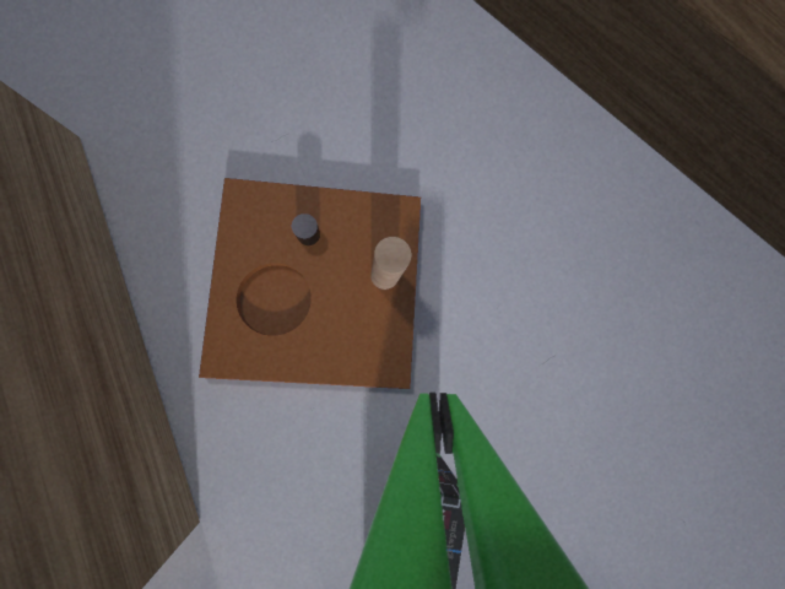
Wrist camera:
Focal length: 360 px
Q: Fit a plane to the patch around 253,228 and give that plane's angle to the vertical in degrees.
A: About 90 degrees.
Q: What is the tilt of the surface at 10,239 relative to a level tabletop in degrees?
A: About 90 degrees.
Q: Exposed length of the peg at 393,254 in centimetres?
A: About 4.7 cm.
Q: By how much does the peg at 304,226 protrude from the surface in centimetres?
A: About 1.4 cm.
